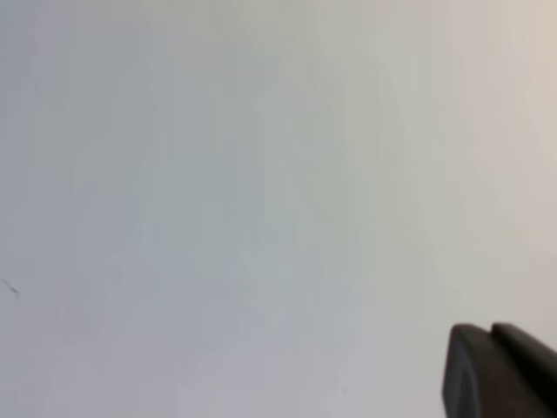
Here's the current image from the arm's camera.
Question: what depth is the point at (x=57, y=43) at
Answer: Around 313 millimeters

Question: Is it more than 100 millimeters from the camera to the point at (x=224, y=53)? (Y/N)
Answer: Y

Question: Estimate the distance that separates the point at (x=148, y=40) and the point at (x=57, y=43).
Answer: Around 64 millimeters

